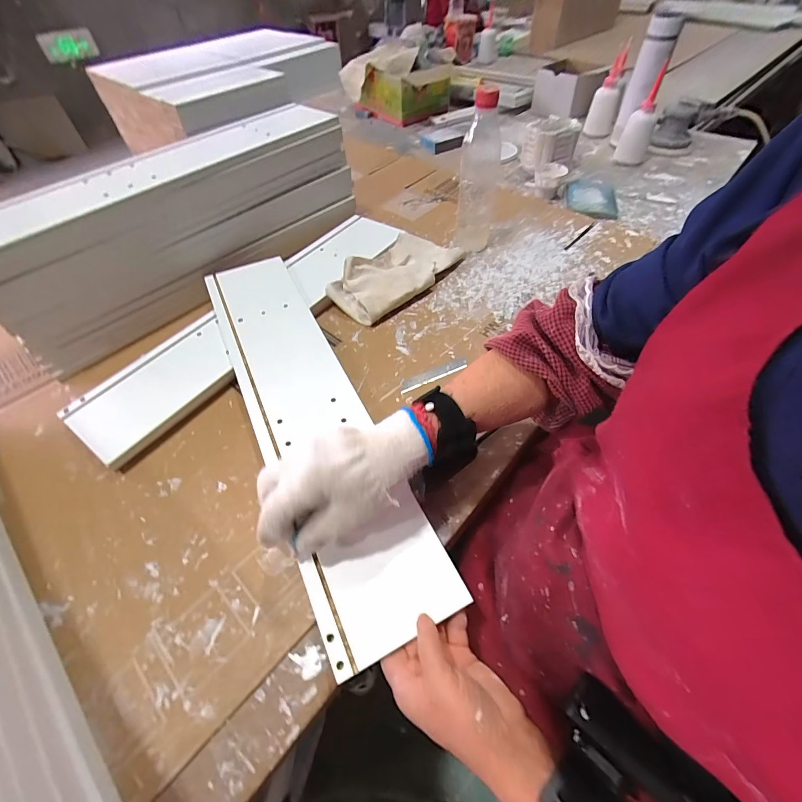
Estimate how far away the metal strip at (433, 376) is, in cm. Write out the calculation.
Opposite edges: (400, 388), (467, 362)
Actual span ≈ 9.6 cm
Span in the image = sqrt((467 - 400)^2 + (388 - 362)^2) = 72 px
Focal length ≈ 370 px
Depth = focal length * actual span / span in the image = 370 * 9.6 / 72 = 49.3 cm
